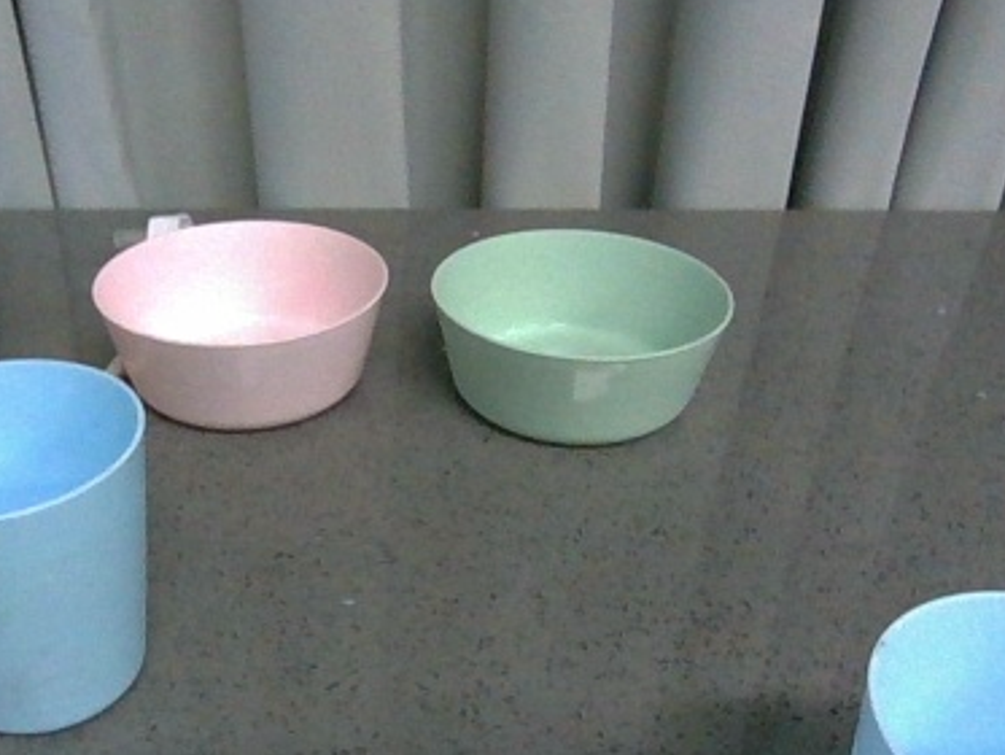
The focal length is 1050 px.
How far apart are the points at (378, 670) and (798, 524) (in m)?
0.165
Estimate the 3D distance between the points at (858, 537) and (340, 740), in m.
0.200
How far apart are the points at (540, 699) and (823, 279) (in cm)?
35.0
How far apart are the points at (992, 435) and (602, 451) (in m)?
0.162
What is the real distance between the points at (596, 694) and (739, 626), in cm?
5.8
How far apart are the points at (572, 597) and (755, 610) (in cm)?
5.8
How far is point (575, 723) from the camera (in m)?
0.295
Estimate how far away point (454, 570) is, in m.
0.350
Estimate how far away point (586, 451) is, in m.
0.405
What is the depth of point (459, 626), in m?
0.327
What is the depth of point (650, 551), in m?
0.361
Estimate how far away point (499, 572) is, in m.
0.351
